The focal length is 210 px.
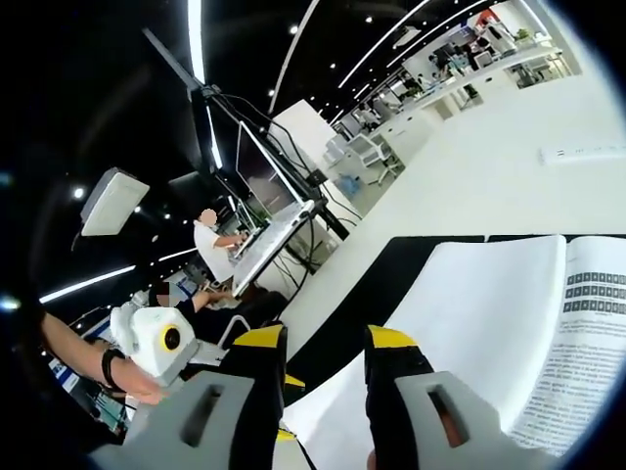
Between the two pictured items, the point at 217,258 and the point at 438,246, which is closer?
the point at 438,246

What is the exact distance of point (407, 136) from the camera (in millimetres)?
2198

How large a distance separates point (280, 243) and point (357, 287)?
18.8cm

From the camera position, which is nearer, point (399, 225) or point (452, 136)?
point (399, 225)

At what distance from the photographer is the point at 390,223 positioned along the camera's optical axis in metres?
0.410

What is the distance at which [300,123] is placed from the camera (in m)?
4.048

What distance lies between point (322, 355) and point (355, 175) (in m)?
3.728

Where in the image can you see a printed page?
(597, 313)

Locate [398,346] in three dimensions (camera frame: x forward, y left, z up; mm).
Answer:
(85, -37, -51)

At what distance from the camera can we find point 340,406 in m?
0.161

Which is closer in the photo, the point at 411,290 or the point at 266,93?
the point at 411,290

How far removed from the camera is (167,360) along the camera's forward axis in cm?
12.3

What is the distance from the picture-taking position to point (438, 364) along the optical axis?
131 millimetres

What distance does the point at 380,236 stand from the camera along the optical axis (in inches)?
15.93

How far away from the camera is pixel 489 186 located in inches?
9.42

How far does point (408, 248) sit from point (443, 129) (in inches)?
26.05

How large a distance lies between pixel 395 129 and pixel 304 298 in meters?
2.619

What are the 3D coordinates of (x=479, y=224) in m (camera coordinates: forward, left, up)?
(0.212, -0.208, 0.020)
